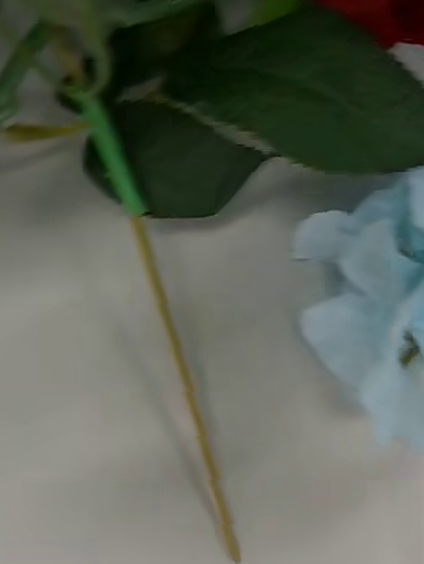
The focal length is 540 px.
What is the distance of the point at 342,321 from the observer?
19.4cm

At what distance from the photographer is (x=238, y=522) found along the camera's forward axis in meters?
0.205

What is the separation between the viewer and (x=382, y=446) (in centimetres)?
22.1

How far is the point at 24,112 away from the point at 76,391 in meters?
0.085

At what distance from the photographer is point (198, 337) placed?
0.183m

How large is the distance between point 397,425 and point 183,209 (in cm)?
12.9

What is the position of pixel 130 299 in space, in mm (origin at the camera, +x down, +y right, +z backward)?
(6, -26, -173)

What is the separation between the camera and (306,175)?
0.604ft

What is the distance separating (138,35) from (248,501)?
165mm

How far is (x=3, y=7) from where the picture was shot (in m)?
0.145

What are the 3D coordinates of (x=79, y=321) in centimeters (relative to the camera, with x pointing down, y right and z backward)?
(1.2, -4.1, -16.9)

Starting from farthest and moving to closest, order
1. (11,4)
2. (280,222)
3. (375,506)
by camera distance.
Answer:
1. (375,506)
2. (280,222)
3. (11,4)

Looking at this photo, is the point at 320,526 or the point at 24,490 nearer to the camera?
the point at 24,490

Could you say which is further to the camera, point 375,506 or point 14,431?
point 375,506

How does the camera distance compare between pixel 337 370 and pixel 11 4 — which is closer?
pixel 11 4

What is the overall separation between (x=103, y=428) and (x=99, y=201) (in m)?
0.074

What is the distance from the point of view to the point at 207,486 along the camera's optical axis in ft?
0.645

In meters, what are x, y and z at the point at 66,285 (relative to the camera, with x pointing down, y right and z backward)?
(0.001, -0.044, -0.166)

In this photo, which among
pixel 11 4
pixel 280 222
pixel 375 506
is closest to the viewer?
pixel 11 4

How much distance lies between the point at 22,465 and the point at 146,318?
0.062 m

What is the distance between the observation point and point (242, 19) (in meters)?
0.161

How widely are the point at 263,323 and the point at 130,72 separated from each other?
0.302ft

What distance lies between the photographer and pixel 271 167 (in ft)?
0.588
